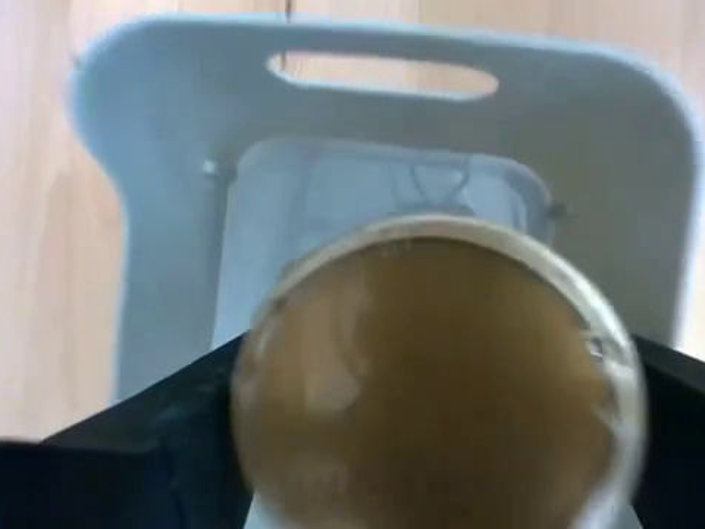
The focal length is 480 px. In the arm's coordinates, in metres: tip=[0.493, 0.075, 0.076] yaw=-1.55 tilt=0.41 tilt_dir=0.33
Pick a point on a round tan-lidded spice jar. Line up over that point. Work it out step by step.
Round tan-lidded spice jar: pixel (439, 373)
Where the gripper would land: (425, 345)
Error right in the image ≈ 0.004 m
Error up in the image ≈ 0.001 m
Image right, in the arm's axes = (cos(yaw), sin(yaw)) = (cos(-1.55), sin(-1.55)) = (0.021, -1.000)
Image up, in the arm's axes = (-sin(yaw), cos(yaw)) = (1.000, 0.021)
Move = error right · image right + error up · image up = 0.004 · (0.021, -1.000) + 0.001 · (1.000, 0.021) = (0.001, -0.004) m
Goal = tip + move = (0.493, 0.075) + (0.001, -0.004) = (0.494, 0.071) m
Distance to move = √(0.001² + (-0.004)²) = 0.004 m
Already lined up (within 0.02 m)? 0.004 < 0.02, so yes
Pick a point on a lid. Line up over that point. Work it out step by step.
Lid: pixel (276, 366)
Where the gripper would land: (425, 345)
Error right in the image ≈ -0.020 m
Error up in the image ≈ 0.001 m
Image right, in the arm's axes = (cos(yaw), sin(yaw)) = (cos(-1.55), sin(-1.55)) = (0.021, -1.000)
Image up, in the arm's axes = (-sin(yaw), cos(yaw)) = (1.000, 0.021)
Move = error right · image right + error up · image up = -0.020 · (0.021, -1.000) + 0.001 · (1.000, 0.021) = (0.001, 0.020) m
Goal = tip + move = (0.493, 0.075) + (0.001, 0.020) = (0.494, 0.095) m
Distance to move = √(0.001² + 0.020²) = 0.02002 m
Already lined up (within 0.02 m)? 0.02002 ≥ 0.02, so no
